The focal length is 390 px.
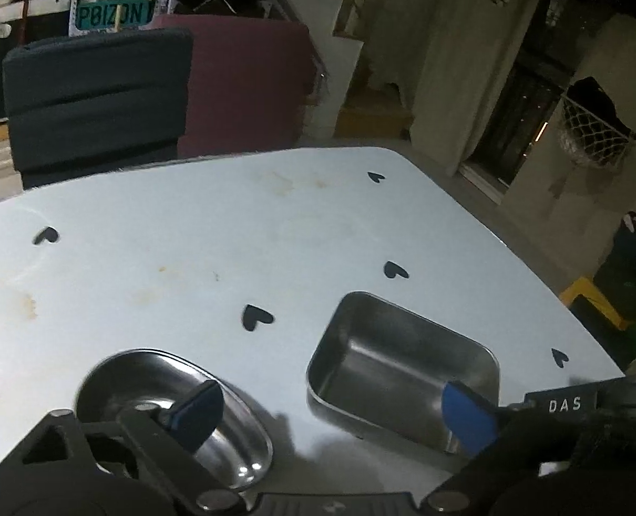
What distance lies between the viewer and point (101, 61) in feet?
1.945

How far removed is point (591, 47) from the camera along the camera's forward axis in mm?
1610

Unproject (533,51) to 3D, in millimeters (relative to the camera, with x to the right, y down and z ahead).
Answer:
(1347, -1369, 1988)

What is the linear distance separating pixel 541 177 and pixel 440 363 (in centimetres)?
226.1

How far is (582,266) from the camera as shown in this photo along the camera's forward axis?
1941mm

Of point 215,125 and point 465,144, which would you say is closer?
point 215,125

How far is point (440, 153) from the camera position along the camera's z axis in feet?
8.784

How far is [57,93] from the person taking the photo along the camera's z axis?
576mm

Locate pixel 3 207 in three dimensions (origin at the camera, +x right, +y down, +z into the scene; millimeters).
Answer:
(-344, -65, 326)

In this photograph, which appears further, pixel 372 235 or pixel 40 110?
pixel 40 110

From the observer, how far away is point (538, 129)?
6.973ft

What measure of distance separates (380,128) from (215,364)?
272.4 cm

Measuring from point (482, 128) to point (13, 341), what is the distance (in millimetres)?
2731

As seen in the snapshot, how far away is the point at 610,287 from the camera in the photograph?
1448 millimetres

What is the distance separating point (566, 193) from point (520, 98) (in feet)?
2.354

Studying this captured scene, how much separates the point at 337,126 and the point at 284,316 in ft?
7.886

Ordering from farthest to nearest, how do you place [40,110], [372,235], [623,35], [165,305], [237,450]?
[623,35]
[40,110]
[372,235]
[165,305]
[237,450]

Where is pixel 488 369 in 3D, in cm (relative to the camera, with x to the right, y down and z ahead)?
(12.8, 8.2, 26.8)

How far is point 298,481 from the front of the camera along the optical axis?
218 millimetres

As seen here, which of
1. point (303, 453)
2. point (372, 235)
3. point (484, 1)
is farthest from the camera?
point (484, 1)

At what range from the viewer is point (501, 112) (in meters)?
2.328

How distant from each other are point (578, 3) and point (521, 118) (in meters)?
0.913

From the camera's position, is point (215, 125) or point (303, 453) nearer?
point (303, 453)
